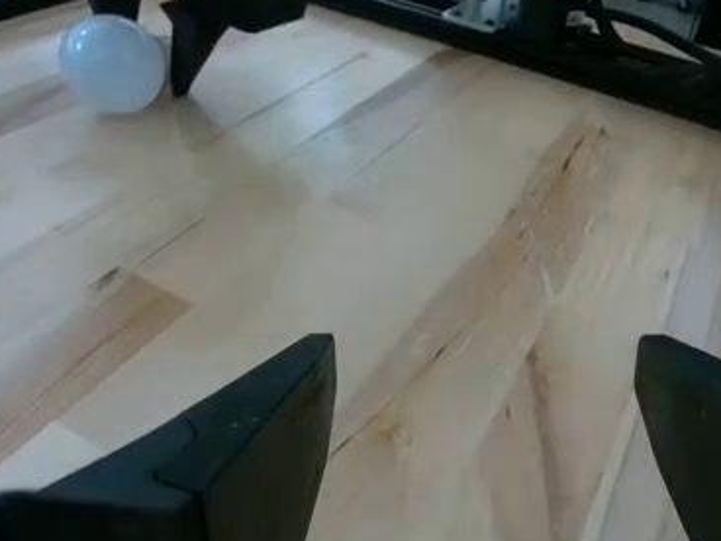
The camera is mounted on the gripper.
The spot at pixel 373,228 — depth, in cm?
~34.2 cm

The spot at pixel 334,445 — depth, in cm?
~24.2 cm

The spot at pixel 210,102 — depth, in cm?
~43.9 cm

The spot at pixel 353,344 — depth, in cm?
~27.9 cm

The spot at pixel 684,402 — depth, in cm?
~8.5 cm

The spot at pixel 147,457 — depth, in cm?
~6.8 cm

